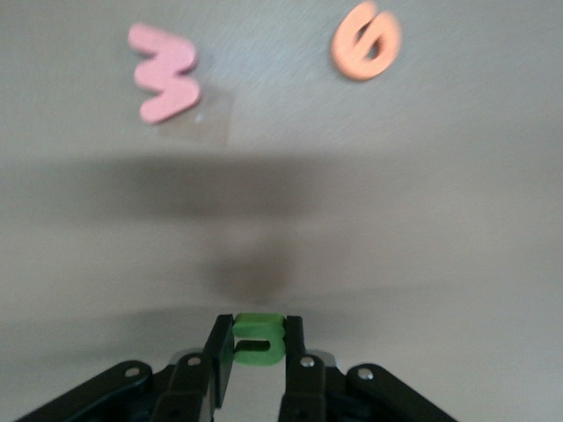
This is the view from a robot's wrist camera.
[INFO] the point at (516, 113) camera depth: 16 centimeters
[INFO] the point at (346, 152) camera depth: 16 centimeters
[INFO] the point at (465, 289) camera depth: 18 centimeters
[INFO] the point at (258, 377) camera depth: 18 centimeters
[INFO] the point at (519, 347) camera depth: 19 centimeters
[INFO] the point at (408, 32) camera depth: 14 centimeters
